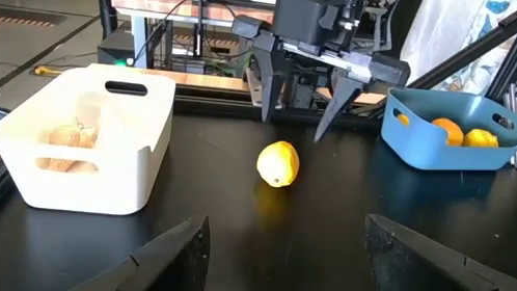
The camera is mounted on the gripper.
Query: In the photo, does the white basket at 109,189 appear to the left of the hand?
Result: yes
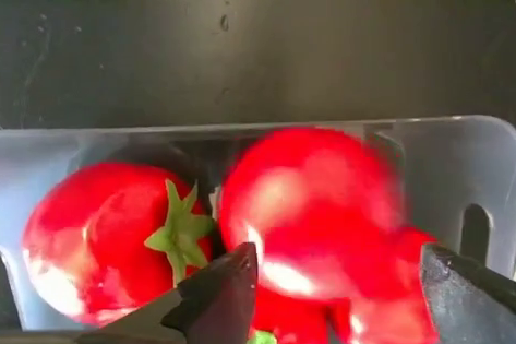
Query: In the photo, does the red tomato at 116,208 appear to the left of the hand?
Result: yes
